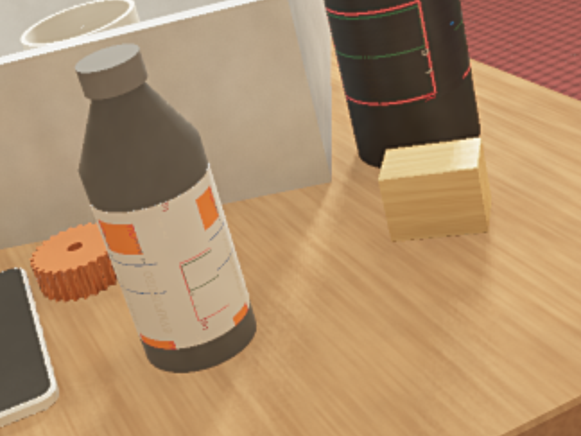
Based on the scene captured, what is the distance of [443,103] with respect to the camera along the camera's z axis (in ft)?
2.10

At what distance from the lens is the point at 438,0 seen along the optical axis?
618 millimetres

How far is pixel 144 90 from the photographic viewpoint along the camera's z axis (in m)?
0.48

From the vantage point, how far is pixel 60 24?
0.78 meters

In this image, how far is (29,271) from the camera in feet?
2.16

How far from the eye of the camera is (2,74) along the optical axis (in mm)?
639
